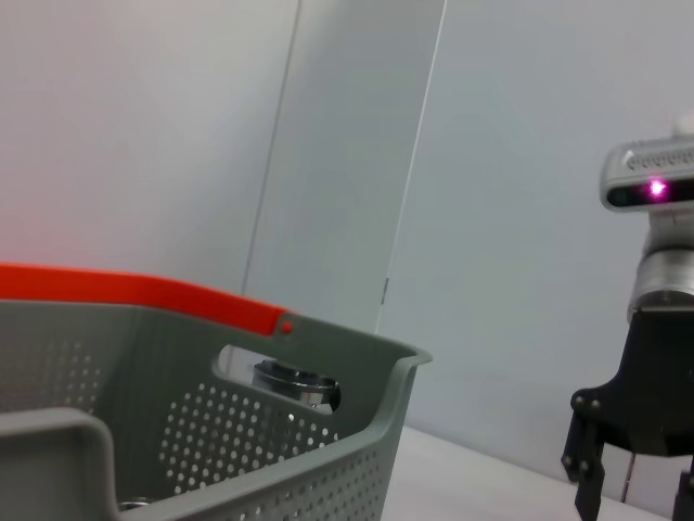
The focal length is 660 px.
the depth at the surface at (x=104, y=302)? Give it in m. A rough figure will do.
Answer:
0.49 m
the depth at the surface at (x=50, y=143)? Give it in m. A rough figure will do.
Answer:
0.46 m
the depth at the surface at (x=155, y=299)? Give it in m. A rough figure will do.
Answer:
0.52 m
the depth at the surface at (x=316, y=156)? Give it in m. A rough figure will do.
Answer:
0.77 m
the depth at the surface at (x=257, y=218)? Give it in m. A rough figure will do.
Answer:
0.69 m
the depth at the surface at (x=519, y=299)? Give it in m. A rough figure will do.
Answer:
0.94 m
